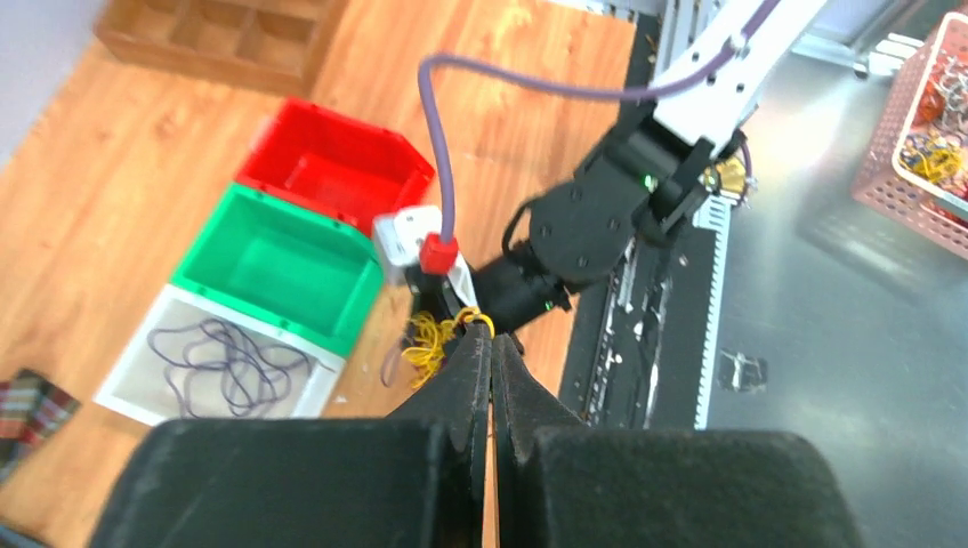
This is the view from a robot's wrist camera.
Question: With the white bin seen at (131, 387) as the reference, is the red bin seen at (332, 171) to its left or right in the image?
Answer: right

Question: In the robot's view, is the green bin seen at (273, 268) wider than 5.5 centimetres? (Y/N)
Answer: Y

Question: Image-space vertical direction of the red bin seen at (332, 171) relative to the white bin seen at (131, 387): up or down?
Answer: up

